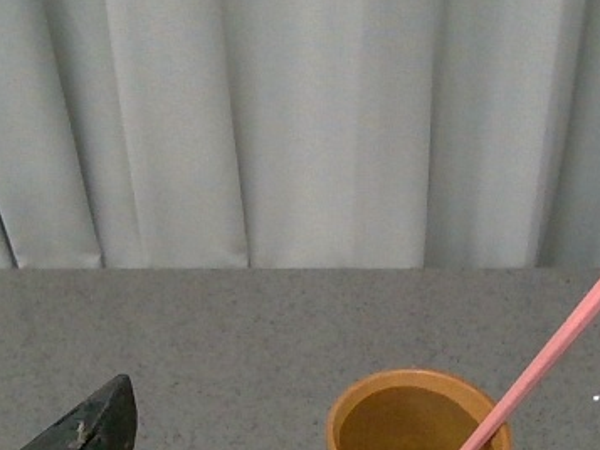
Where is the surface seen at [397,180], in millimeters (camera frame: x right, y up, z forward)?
(88, 40, 602)

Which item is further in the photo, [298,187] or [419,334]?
[298,187]

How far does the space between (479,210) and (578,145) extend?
0.374ft

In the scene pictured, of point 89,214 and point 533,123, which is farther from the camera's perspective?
point 89,214

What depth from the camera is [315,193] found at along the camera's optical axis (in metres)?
0.620

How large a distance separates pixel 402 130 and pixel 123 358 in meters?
0.300

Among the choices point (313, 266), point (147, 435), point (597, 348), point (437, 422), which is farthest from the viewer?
point (313, 266)

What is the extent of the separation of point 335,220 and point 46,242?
272 millimetres

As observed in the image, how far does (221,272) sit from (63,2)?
0.877 ft

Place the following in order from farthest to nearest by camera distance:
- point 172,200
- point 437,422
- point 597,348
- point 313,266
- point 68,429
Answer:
point 313,266 > point 172,200 > point 597,348 > point 437,422 > point 68,429

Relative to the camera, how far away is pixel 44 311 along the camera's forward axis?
1.962 feet

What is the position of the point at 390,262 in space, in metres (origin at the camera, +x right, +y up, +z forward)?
(0.088, -0.037, 0.643)

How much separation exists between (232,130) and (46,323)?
0.231 meters

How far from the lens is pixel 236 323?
0.572 meters

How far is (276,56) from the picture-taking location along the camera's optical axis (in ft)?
1.871

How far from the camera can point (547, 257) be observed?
69.3 centimetres

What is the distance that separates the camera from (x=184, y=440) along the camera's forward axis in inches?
18.16

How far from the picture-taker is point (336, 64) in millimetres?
553

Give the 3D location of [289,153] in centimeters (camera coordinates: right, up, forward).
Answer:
(-0.8, 6.4, 60.9)

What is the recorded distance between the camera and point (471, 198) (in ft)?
2.106

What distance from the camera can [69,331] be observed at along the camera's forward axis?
573 millimetres

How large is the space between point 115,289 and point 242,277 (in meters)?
0.117

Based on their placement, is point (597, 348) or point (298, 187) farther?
point (298, 187)
